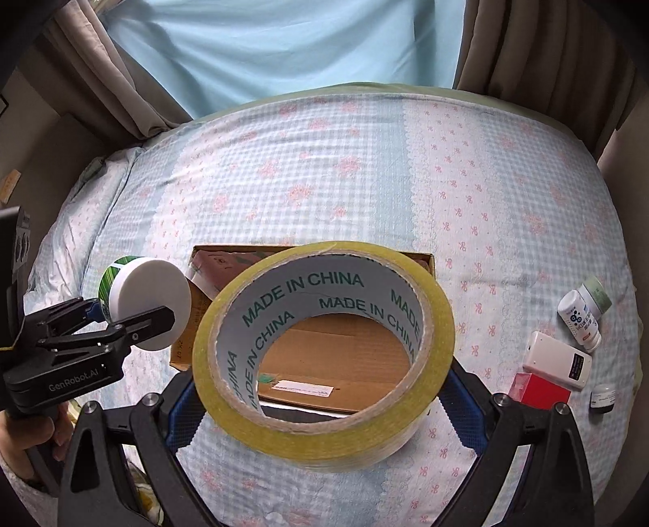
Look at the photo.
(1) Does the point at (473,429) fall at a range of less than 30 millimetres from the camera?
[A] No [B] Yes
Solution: [A]
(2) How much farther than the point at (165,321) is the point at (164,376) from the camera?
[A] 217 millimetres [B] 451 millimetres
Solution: [A]
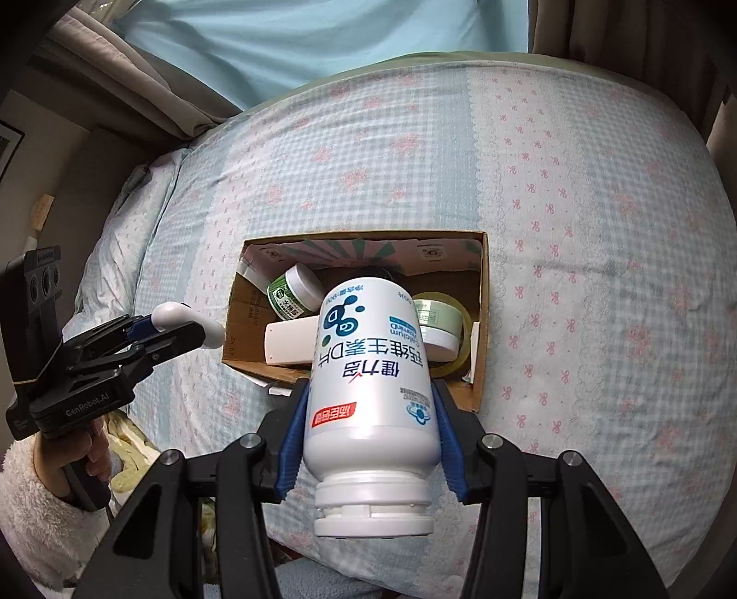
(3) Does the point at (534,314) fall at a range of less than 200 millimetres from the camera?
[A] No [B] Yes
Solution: [A]
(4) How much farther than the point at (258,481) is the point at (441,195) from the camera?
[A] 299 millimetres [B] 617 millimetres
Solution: [A]
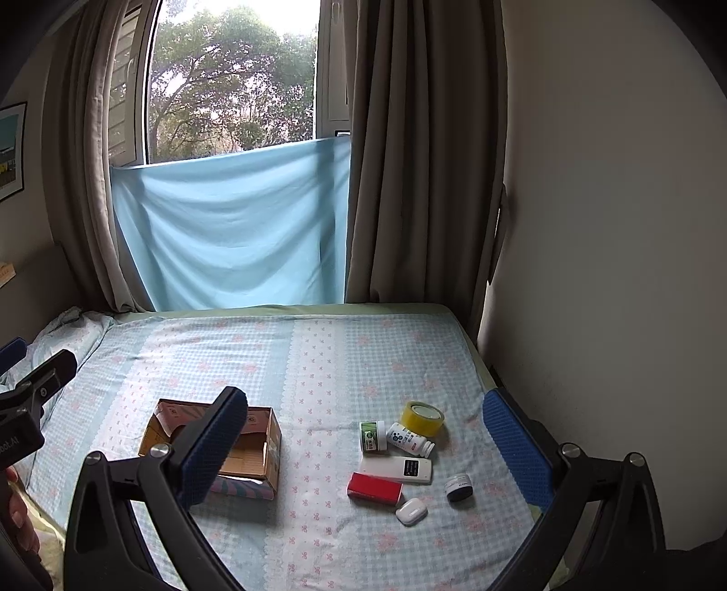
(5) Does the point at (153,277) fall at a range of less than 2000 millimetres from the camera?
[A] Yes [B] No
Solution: [A]
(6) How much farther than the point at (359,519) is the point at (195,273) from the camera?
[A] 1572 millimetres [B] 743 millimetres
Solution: [B]
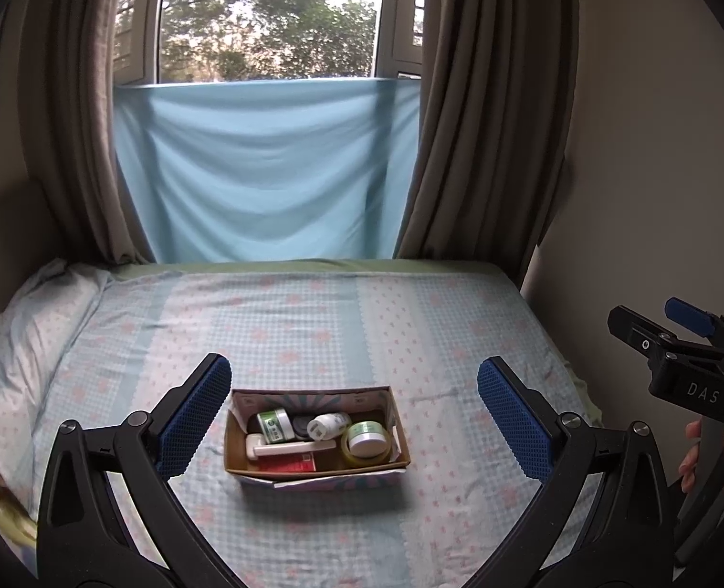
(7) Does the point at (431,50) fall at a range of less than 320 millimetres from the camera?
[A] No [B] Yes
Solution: [A]
